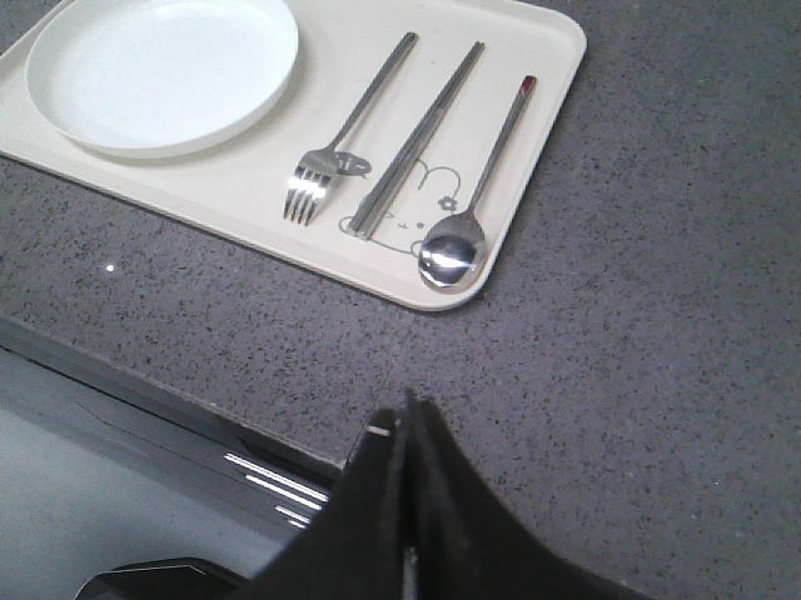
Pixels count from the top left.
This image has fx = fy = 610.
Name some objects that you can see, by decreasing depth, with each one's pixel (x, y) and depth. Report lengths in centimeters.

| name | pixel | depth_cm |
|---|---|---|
| white plate | [117, 78] | 44.3 |
| beige tray | [234, 190] | 39.0 |
| silver fork | [308, 186] | 38.4 |
| metal chopsticks | [372, 209] | 37.8 |
| silver spoon | [452, 255] | 35.4 |

